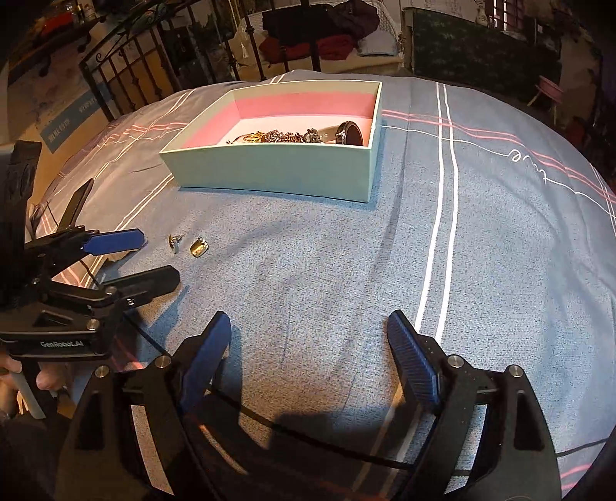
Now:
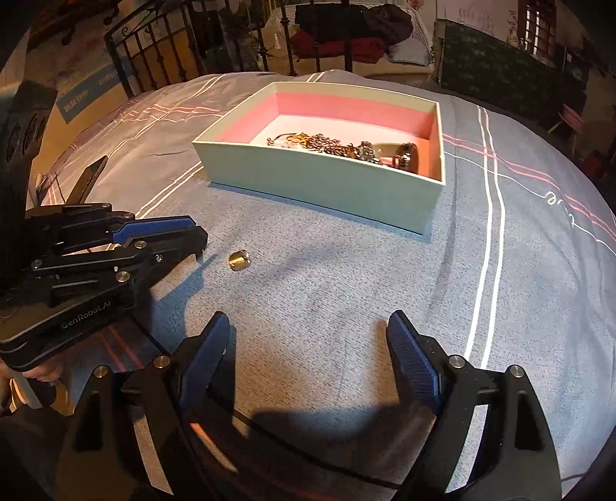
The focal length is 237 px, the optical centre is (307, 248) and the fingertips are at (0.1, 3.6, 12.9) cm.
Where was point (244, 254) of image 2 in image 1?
[202, 240]
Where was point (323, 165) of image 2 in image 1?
[270, 153]
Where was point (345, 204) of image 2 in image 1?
[292, 186]
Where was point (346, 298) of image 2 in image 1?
[290, 266]
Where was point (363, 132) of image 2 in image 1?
[314, 122]
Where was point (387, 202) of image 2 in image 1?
[328, 177]
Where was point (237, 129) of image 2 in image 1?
[200, 136]
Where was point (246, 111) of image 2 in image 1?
[208, 119]
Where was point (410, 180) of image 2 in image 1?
[342, 151]
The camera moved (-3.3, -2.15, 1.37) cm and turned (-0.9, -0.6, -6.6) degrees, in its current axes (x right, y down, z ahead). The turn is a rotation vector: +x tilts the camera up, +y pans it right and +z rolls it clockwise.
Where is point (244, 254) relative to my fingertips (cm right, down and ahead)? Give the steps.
Same point in image 1: (202, 240)
Lens distortion: too large to triangulate
Depth ≈ 15.6 cm
Right of the camera = (x − centre x) × depth / focal length = (244 − 307) × 15.6 / 237 = -4.1 cm
Down from the camera = (y − centre y) × depth / focal length = (254 − 248) × 15.6 / 237 = 0.4 cm
Offset = (right, down, depth) − fingertips = (-4.1, 0.4, 15.6) − (0.1, 3.6, 12.9) = (-4.2, -3.2, 2.7) cm
Is that point where the fingertips would close? no
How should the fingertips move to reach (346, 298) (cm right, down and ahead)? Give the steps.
Same point in image 1: (290, 266)
Lens distortion: small
With the camera's turn undone = (290, 266) rotated by (0.9, 0.6, 6.6) degrees = (291, 260)
Shift in x = 291 − 346 = -55 px
Pixels from centre = 291 − 307 = -16 px
Depth = (focal length × move right − pixels from centre × move ahead) / shift = (237 × (-3.3) − (-16) × 1.37) / (-55) = (-782.1 − (-21.92)) / (-55) = -760.18 / (-55) = 13.8 cm
Right of the camera = (x − centre x) × depth / focal length = (346 − 307) × 13.8 / 237 = 2.3 cm
Down from the camera = (y − centre y) × depth / focal length = (298 − 248) × 13.8 / 237 = 2.9 cm
Offset = (right, down, depth) − fingertips = (2.3, 2.9, 13.8) − (0.1, 3.6, 12.9) = (2.2, -0.7, 0.9) cm
Is that point where the fingertips would close? maybe
